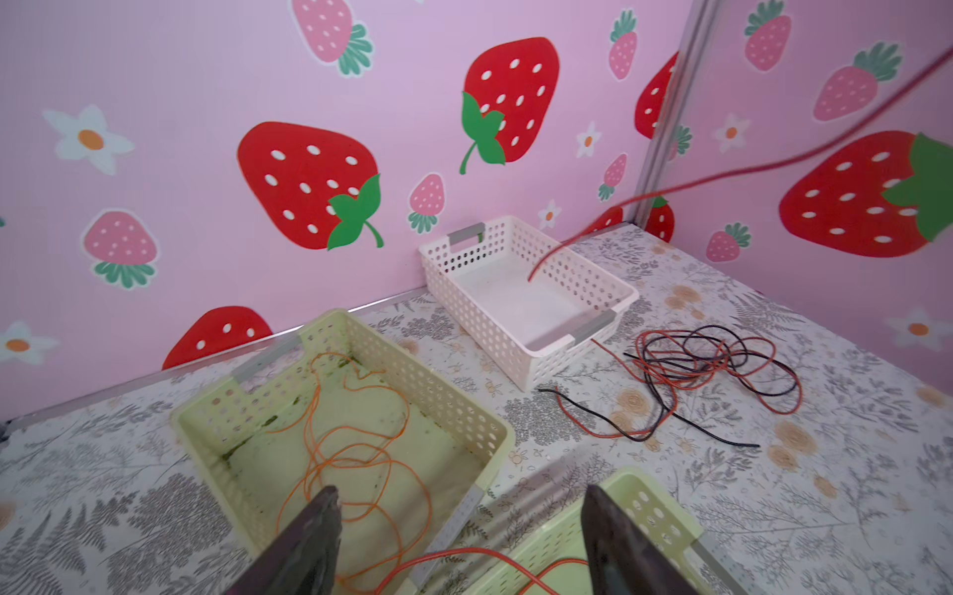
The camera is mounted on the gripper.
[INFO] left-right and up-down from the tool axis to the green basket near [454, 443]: 0.6 cm to the left / 22.2 cm down
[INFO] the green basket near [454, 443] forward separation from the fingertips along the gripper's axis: 22.9 cm
